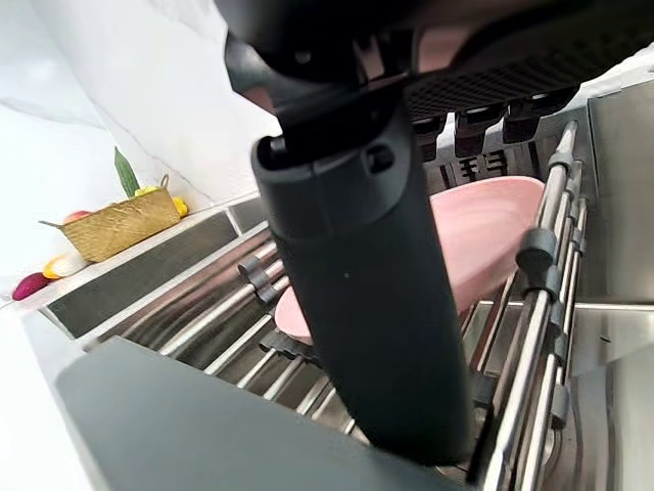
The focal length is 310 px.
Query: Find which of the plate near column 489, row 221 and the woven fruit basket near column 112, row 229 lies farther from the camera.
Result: In terms of distance to the camera, between the plate near column 489, row 221 and the woven fruit basket near column 112, row 229 the larger belongs to the woven fruit basket.
